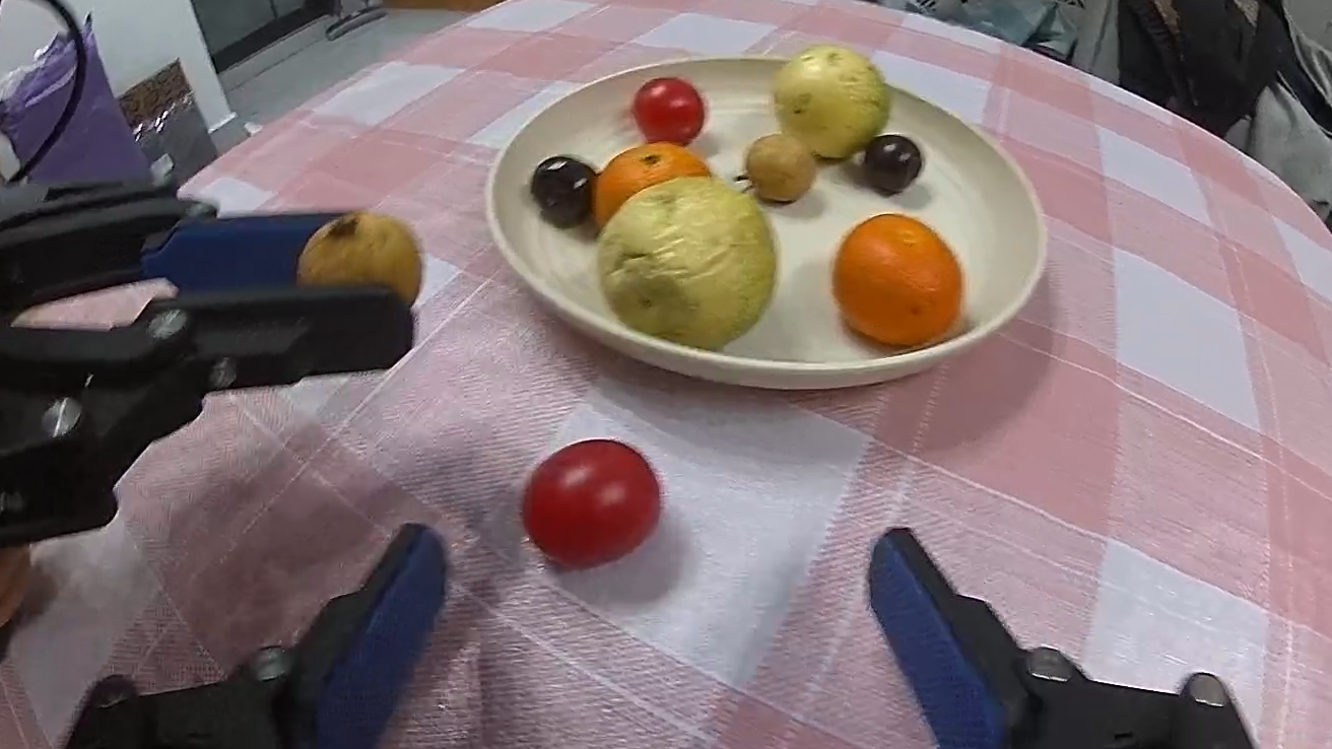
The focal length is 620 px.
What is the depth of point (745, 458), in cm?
16.0
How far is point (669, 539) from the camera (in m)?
0.15
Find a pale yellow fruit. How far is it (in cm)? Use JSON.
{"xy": [828, 100], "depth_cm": 21.3}
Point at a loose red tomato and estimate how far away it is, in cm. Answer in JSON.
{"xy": [592, 502], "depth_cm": 12.5}
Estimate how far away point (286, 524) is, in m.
0.15
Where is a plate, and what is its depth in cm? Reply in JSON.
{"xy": [1011, 222], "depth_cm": 19.2}
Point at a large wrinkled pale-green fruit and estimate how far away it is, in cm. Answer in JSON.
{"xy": [686, 263], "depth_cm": 14.2}
